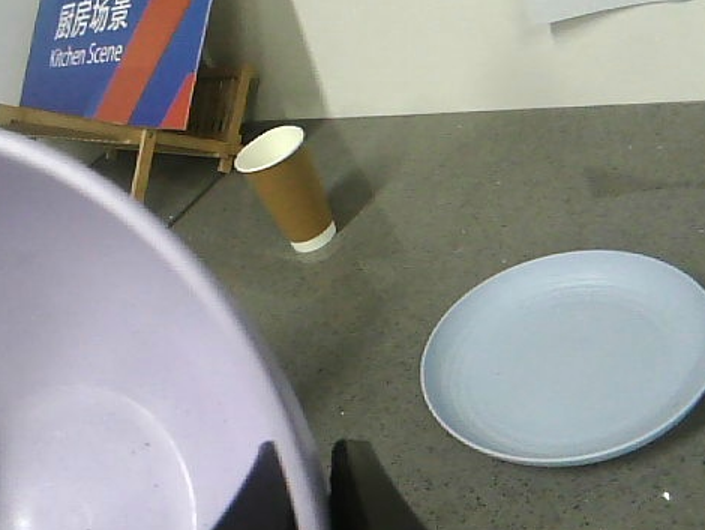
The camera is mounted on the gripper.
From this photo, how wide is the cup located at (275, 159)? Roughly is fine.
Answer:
7cm
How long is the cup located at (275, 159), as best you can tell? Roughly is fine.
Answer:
15cm
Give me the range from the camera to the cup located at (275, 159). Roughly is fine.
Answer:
88cm
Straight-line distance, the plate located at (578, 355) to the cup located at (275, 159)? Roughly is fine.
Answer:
45cm
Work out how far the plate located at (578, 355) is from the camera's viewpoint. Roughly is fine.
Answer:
59cm
